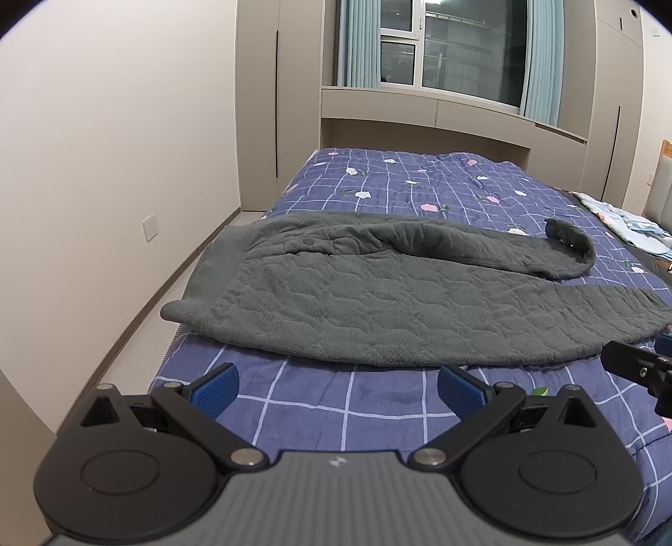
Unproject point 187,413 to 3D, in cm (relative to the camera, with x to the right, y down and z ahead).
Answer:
(-4.3, 3.5, 7.5)

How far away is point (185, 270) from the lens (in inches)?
55.25

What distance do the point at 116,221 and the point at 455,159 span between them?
1401 millimetres

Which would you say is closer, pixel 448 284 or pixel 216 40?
pixel 448 284

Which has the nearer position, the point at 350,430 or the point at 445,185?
the point at 350,430

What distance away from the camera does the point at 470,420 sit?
0.072 meters

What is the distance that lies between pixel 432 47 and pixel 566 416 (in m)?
2.757

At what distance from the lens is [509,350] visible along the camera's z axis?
30.0 cm

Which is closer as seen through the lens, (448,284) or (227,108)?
(448,284)

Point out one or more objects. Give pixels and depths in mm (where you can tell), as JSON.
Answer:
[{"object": "light blue folded cloth", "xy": [621, 222]}, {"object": "purple checked quilt", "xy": [336, 412], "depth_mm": 245}]

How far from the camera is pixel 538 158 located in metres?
1.597

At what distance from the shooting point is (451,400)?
0.119 metres

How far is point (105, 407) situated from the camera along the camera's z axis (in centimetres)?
7.3

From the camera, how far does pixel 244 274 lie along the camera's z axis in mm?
392

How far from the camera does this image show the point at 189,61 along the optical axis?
1052 millimetres

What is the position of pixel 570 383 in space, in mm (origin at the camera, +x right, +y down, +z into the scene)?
(267, 108, 274)

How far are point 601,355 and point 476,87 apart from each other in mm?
2608

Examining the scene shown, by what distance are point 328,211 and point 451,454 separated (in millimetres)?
550
